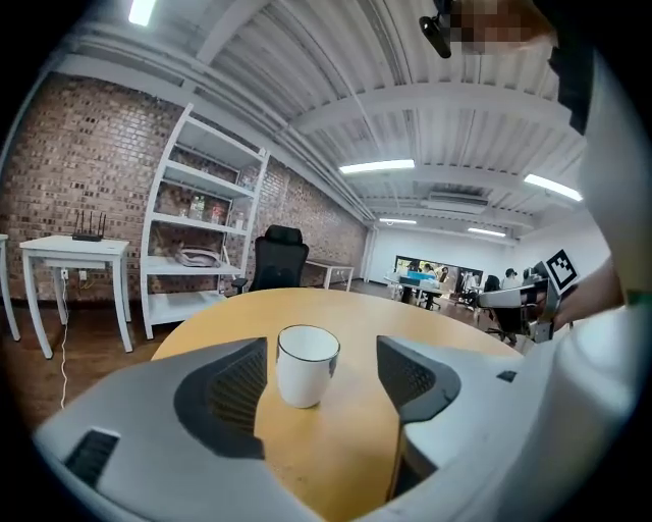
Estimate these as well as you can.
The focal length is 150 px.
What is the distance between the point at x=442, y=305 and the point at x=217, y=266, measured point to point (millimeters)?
They're about 5106mm apart.
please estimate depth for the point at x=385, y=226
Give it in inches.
The point at x=385, y=226 sits about 201.5in away.
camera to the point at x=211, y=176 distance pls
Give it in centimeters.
Looks like 100.8cm.
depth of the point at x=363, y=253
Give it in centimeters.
Estimated at 562.6cm.
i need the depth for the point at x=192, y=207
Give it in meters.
I'd say 1.046m.
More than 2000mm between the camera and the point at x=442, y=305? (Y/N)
Y
